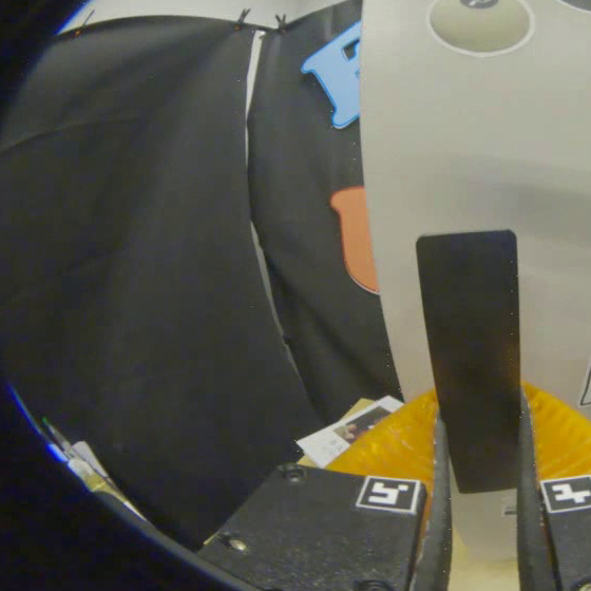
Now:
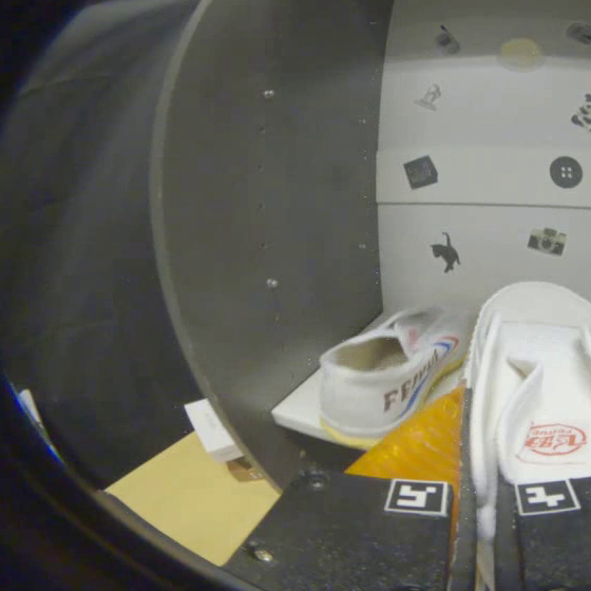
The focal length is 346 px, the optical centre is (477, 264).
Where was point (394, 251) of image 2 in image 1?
hidden
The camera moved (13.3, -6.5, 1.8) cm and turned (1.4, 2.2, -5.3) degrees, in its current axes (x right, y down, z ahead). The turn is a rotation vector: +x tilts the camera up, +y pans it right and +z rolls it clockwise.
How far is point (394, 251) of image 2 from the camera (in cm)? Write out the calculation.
Same point in image 1: hidden, so can't triangulate
Estimated depth ≈ 31.4 cm
